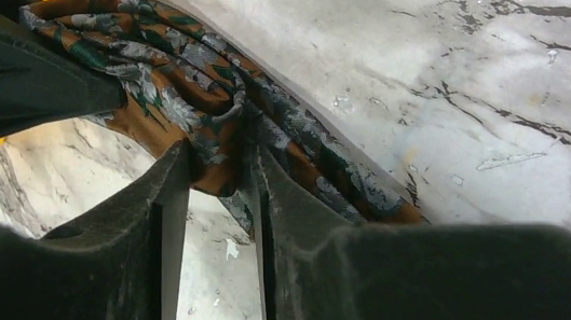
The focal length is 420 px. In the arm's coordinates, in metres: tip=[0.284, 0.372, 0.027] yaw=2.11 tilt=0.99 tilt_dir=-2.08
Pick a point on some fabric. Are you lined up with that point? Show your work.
Fabric: pixel (190, 85)
Spot straight below the gripper: (224, 154)
Error right in the picture ≈ -0.006 m
Error up in the picture ≈ 0.025 m
Picture right, in the arm's axes = (cos(yaw), sin(yaw)) = (cos(2.11), sin(2.11)) = (-0.513, 0.858)
Picture up, in the arm's axes = (-sin(yaw), cos(yaw)) = (-0.858, -0.513)
Move = error right × picture right + error up × picture up = -0.006 × (-0.513, 0.858) + 0.025 × (-0.858, -0.513) = (-0.018, -0.018) m
New position = tip + move = (0.284, 0.372) + (-0.018, -0.018) = (0.266, 0.354) m
Length of the move = √((-0.018)² + (-0.018)²) = 0.025 m
Lined up (within 0.02 m)? 0.025 ≥ 0.02, so no
